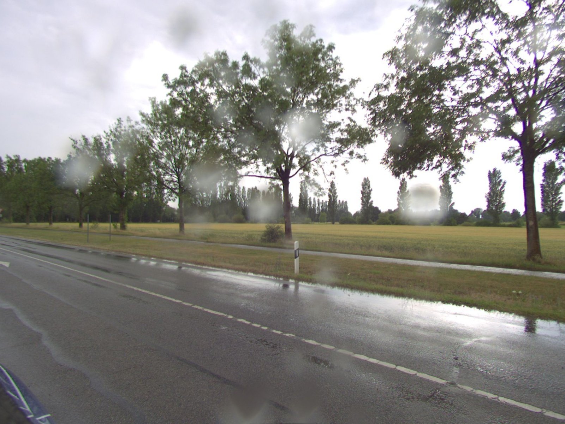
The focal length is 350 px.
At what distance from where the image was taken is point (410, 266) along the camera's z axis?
38.0ft

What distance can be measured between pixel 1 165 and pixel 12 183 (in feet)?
46.8

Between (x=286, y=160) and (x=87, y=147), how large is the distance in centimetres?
2993

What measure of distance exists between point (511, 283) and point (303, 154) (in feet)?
58.4

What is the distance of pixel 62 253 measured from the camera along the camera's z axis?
634 inches

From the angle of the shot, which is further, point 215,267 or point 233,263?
point 233,263

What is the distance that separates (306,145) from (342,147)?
3941 millimetres

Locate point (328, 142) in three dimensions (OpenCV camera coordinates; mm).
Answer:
(2782, -4030, 20845)

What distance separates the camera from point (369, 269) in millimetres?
11386

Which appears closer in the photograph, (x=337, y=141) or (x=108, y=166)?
(x=337, y=141)

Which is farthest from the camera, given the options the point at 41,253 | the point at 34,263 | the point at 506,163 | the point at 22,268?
the point at 506,163

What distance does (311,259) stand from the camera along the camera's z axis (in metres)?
14.2

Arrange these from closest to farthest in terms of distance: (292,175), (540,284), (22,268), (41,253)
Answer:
(540,284), (22,268), (41,253), (292,175)

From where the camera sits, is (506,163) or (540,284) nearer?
(540,284)

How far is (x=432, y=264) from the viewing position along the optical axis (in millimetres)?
13140

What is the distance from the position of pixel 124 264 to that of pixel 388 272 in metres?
8.79

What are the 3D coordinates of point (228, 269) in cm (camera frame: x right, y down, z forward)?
(-167, 174, 1108)

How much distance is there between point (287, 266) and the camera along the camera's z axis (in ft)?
41.0

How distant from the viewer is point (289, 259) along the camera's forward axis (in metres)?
14.4

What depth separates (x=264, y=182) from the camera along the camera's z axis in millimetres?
27452

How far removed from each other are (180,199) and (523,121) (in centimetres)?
2701

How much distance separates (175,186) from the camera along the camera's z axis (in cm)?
3315

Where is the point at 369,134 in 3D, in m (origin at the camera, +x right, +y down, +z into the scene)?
(3.38, -2.94, 13.57)
